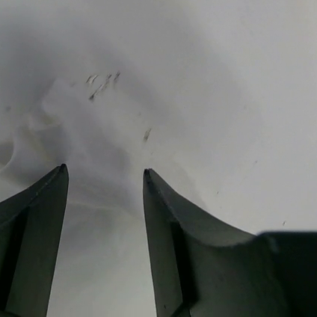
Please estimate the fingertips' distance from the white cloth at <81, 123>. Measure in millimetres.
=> Roughly 42 millimetres.
